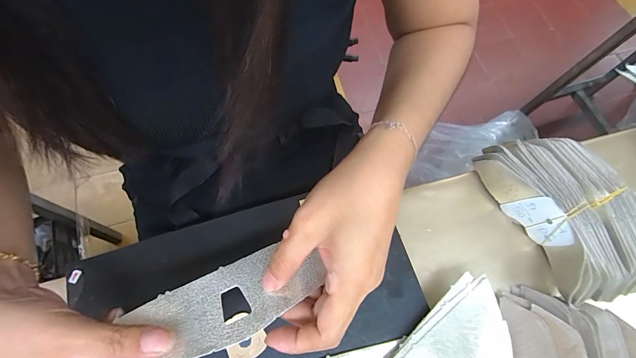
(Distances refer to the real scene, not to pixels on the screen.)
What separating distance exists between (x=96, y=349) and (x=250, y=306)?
85mm

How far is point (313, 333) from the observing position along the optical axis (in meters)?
0.184

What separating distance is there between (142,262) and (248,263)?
0.158 m

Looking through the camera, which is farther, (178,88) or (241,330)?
(178,88)

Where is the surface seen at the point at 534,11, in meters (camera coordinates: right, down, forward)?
(1.005, -0.768, 1.520)

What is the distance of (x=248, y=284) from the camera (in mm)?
226

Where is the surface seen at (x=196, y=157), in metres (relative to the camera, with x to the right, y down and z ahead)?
(-0.129, -0.022, 0.365)

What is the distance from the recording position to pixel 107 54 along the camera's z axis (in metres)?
0.195

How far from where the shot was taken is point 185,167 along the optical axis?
367 mm

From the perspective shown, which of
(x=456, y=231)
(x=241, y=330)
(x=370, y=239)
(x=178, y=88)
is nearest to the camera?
(x=370, y=239)

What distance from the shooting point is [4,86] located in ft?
0.529

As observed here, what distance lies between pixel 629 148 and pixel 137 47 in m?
0.529

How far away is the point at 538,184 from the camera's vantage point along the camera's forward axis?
30.9 cm

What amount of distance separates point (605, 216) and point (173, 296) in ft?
1.230

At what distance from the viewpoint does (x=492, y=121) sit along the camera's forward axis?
1.018 meters

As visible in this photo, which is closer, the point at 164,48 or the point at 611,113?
the point at 164,48

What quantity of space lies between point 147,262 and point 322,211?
230 mm

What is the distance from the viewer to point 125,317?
214mm

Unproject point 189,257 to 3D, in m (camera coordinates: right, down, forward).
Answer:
(-0.130, 0.081, 0.340)

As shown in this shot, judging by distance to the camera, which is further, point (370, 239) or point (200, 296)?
point (200, 296)

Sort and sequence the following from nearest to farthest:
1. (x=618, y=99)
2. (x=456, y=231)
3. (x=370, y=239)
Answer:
(x=370, y=239)
(x=456, y=231)
(x=618, y=99)

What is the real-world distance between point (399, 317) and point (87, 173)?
1181mm

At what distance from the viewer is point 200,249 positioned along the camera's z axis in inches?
13.52
